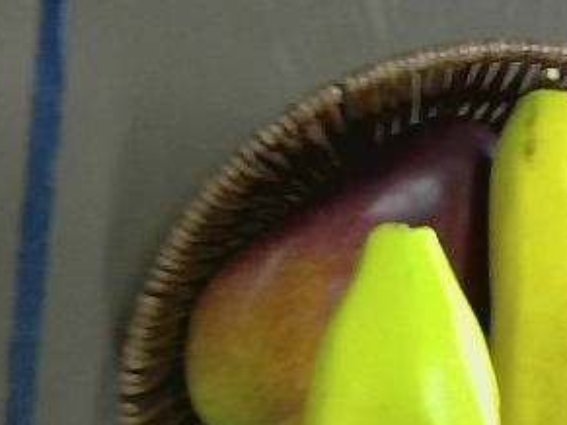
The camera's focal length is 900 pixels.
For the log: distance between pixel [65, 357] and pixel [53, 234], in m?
~0.045 m
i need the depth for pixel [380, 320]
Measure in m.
~0.140 m
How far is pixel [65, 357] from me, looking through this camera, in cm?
~33.1 cm
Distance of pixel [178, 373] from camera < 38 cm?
yes
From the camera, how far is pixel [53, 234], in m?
~0.321 m
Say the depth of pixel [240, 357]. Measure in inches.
~10.7 in
